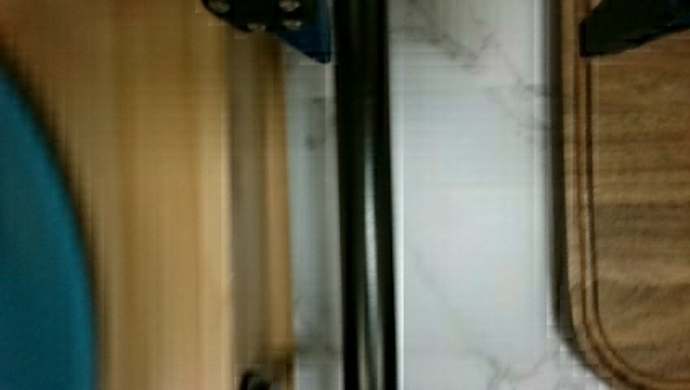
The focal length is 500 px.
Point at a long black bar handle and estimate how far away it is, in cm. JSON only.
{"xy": [366, 280], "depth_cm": 18.2}
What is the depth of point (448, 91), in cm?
27.1
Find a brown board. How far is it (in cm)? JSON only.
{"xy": [625, 90], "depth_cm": 25.6}
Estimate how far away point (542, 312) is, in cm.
27.2
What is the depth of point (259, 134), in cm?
23.0
